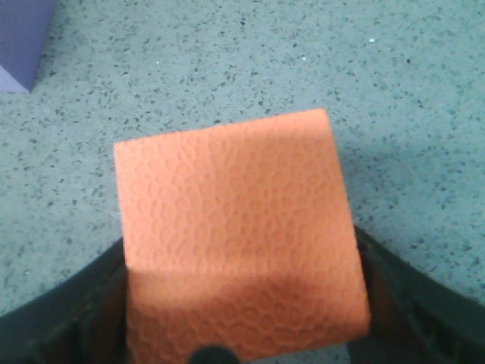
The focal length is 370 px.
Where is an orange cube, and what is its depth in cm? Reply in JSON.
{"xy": [239, 236], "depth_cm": 9.1}
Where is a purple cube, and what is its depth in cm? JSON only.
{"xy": [23, 39], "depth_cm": 17.2}
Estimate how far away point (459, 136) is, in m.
0.167
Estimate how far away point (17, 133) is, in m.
0.174
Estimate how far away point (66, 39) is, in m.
0.190
